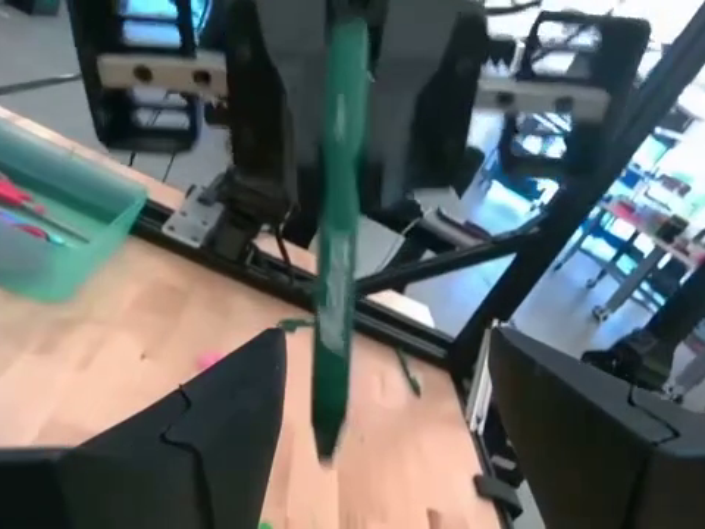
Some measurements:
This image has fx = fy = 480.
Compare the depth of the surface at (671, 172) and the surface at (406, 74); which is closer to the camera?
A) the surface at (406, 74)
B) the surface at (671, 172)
A
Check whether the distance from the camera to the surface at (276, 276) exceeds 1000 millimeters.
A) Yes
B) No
B
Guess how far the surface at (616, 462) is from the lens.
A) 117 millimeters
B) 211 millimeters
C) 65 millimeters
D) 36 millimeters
C
